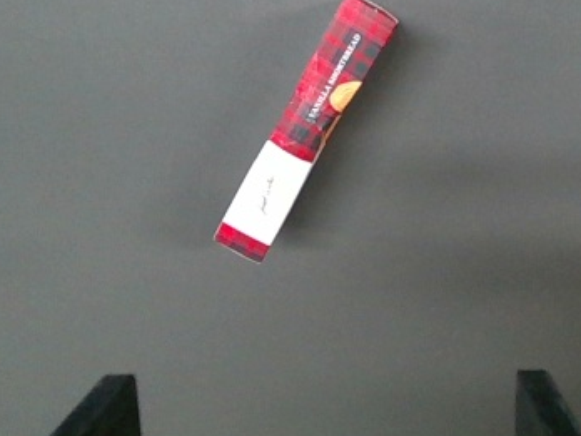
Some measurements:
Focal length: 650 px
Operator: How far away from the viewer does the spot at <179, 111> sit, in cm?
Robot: 57.2 cm.
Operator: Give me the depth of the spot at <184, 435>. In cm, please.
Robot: 67.4 cm.
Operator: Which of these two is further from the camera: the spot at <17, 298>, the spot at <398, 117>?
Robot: The spot at <17, 298>.
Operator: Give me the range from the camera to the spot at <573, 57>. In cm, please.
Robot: 52.0 cm.
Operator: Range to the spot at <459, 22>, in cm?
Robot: 52.1 cm.
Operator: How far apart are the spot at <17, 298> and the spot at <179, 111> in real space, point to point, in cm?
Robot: 23.9 cm.
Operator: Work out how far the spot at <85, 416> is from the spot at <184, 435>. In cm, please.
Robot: 57.8 cm.
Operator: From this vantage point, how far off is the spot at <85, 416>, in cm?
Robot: 12.7 cm.
